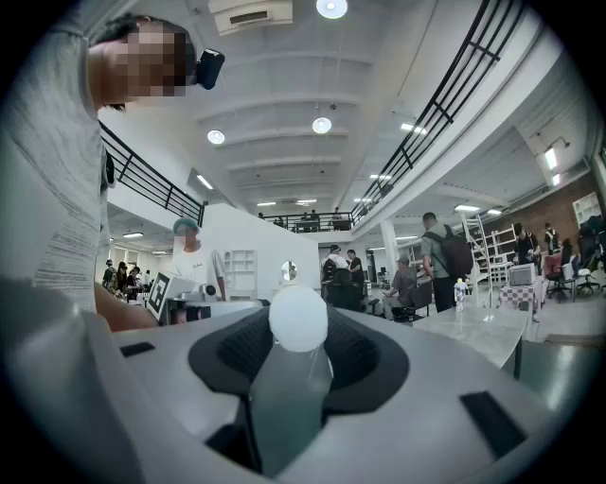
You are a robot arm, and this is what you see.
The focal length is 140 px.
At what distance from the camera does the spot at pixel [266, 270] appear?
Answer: 414.6 cm
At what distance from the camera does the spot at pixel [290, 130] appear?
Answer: 462.8 cm
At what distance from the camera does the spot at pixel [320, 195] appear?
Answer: 872.7 cm
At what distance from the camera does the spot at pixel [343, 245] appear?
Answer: 673.9 cm
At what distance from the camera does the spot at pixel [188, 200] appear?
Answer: 455.0 cm
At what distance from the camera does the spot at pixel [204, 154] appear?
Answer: 456.6 cm
